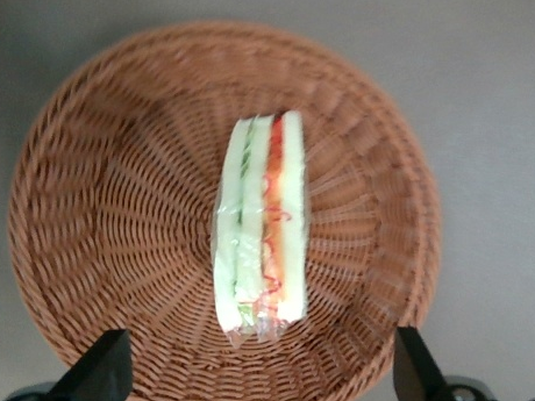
Prompt: Along whichever side is longest, how long is the sandwich?
a) 9.2 centimeters
b) 14.9 centimeters
Response: b) 14.9 centimeters

Prompt: Check whether the sandwich measures more than 9 centimeters from side to side.
a) No
b) Yes
Response: a) No

Prompt: Of the two, the sandwich and the round woven basket, which is closest to the camera?
a) the round woven basket
b) the sandwich
Response: b) the sandwich

